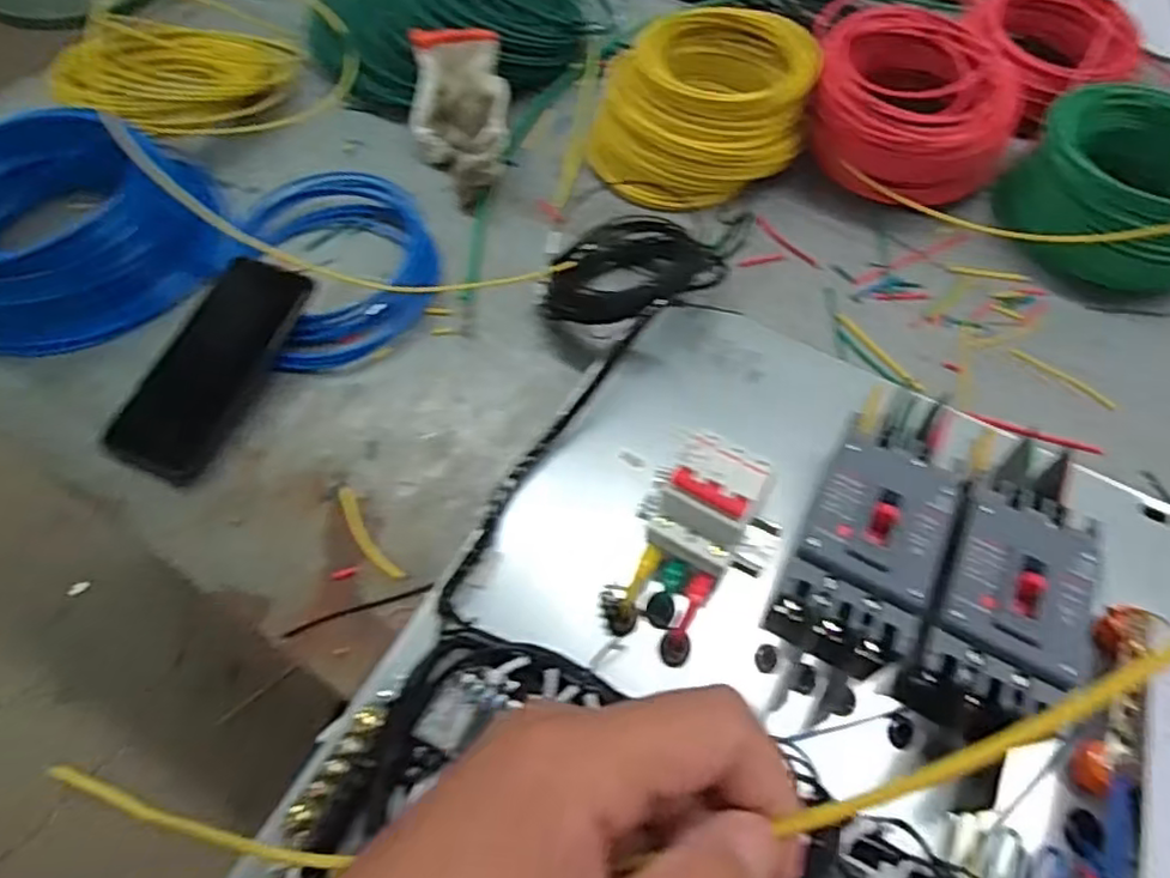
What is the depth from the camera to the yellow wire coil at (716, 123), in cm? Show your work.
Edge pixels: (586, 134), (803, 133)
Real size parallel to the image plane ≈ 20.0 cm
Size in the image = √((803 - 586)² + (134 - 133)²) = 217 px
Focal length ≈ 740 px
Distance = focal length · real size / size in the image = 740 · 20.0 / 217 = 68.2 cm
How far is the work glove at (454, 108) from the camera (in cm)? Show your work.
Edge pixels: (467, 28), (464, 211)
Real size parallel to the image plane ≈ 16.6 cm
Size in the image = √((467 - 464)² + (211 - 28)²) = 183 px
Distance = focal length · real size / size in the image = 740 · 16.6 / 183 = 67.1 cm
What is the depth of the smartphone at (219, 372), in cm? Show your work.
Edge pixels: (290, 270), (140, 471)
Real size parallel to the image plane ≈ 18.3 cm
Size in the image = √((290 - 140)² + (471 - 270)²) = 251 px
Distance = focal length · real size / size in the image = 740 · 18.3 / 251 = 54.0 cm
